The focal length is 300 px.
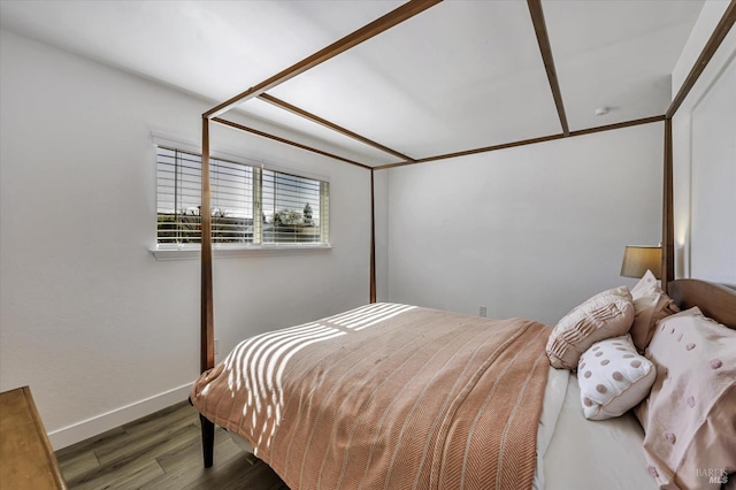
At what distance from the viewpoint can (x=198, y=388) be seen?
1.63m

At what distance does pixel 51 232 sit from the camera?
5.93ft

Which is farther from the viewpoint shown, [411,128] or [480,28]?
[411,128]

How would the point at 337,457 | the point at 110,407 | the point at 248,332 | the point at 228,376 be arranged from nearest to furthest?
the point at 337,457
the point at 228,376
the point at 110,407
the point at 248,332

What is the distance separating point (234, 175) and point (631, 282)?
3912mm

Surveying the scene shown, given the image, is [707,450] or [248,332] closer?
[707,450]

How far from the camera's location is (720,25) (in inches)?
42.9

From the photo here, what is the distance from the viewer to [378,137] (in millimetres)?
3346

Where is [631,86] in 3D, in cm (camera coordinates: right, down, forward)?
(196, -118, 225)

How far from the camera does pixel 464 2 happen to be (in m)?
1.47

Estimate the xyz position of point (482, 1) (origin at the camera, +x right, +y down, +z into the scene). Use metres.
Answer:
(0.55, -1.17, 1.46)

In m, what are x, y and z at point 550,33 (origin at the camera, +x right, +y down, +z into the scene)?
(1.03, -1.19, 1.70)

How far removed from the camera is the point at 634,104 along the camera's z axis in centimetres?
250

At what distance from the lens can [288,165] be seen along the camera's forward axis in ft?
10.3

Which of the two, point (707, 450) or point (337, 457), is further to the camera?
point (337, 457)

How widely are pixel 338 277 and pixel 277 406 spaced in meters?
2.46

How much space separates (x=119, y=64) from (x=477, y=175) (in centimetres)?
346

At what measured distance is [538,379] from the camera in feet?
3.98

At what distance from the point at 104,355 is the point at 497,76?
128 inches

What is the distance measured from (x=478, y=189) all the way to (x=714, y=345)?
3.04 metres

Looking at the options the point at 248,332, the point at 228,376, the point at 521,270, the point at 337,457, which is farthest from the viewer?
the point at 521,270

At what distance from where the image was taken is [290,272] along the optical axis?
318 cm

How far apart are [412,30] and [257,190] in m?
1.92
